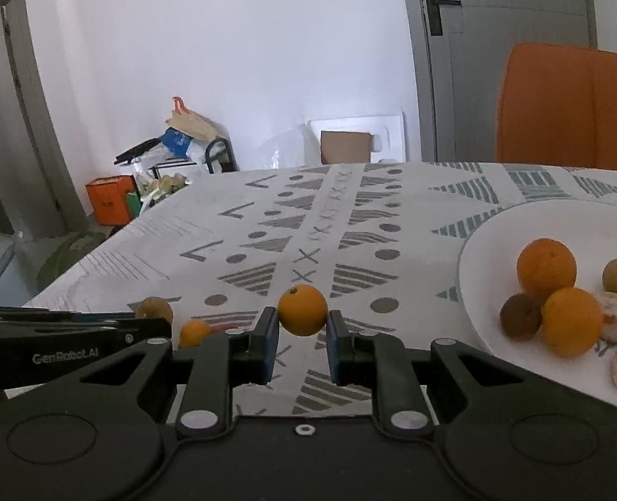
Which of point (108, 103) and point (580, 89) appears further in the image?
point (108, 103)

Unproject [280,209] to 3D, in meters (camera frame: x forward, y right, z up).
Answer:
(0.388, -0.030, 0.045)

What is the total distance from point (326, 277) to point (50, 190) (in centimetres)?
283.9

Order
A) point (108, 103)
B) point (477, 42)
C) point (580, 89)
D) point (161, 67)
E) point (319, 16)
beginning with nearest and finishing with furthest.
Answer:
point (580, 89)
point (477, 42)
point (319, 16)
point (161, 67)
point (108, 103)

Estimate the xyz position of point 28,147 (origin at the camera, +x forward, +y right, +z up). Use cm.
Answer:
(198.7, -209.2, 73.8)

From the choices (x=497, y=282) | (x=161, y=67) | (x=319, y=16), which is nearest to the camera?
(x=497, y=282)

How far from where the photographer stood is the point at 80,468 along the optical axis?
39 millimetres

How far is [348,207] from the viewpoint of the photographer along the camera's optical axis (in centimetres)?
36.1

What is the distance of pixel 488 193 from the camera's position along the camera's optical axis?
0.331 m

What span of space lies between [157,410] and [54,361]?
6.8cm

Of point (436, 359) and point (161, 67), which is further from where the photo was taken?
point (161, 67)

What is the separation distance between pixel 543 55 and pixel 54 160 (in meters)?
2.854

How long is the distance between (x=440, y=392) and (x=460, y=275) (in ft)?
0.402

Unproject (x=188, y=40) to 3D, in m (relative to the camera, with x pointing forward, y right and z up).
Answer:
(1.589, -0.637, 1.103)

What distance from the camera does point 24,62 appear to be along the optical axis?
167.7 cm

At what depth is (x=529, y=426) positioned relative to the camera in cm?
5.0

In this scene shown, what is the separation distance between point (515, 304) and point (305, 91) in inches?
63.71

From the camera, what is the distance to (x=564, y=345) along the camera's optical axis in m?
0.149

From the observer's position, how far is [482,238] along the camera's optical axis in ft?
0.713

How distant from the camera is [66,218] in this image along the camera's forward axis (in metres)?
2.380

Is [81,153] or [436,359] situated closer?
[436,359]

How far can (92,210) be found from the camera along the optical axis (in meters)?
2.409

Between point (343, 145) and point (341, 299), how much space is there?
4.858 feet
